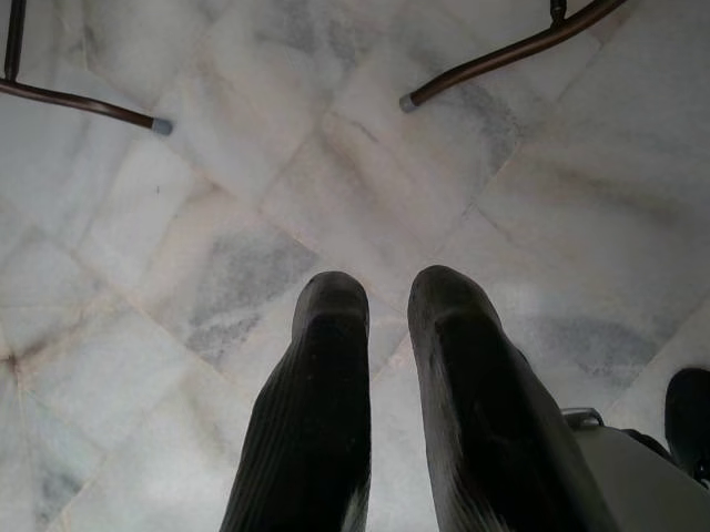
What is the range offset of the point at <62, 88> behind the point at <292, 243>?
The front-to-back separation from the point at <292, 243> back to the point at <62, 88> is 5.3 inches.
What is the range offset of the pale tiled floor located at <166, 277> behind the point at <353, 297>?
The front-to-back separation from the point at <353, 297> back to the pale tiled floor located at <166, 277> is 24.5 inches.
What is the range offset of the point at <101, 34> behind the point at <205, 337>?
The front-to-back separation from the point at <205, 337> back to the point at <101, 34> is 4.5 inches.
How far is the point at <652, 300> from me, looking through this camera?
From where the picture was taken, the point at <652, 300> is about 22.6 inches away.
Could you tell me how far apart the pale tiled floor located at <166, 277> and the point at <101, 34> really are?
The direct distance between the pale tiled floor located at <166, 277> and the point at <101, 34> works out to 18.5 inches.
